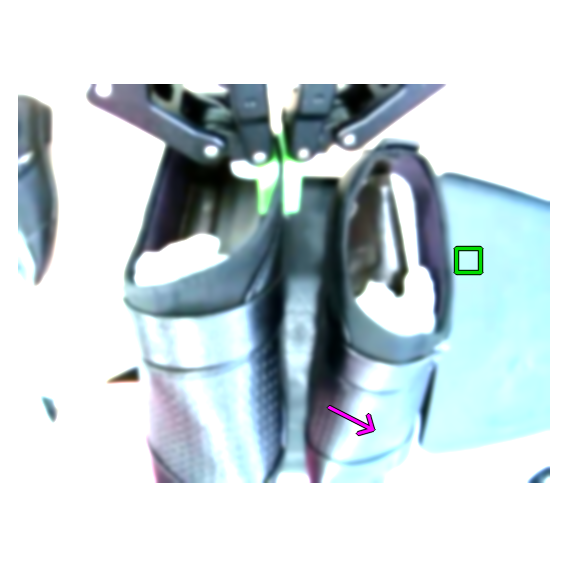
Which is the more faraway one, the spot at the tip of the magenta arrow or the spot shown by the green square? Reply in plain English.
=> The spot shown by the green square, by depth.
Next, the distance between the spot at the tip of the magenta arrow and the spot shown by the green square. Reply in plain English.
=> That's roughly 163 mm.
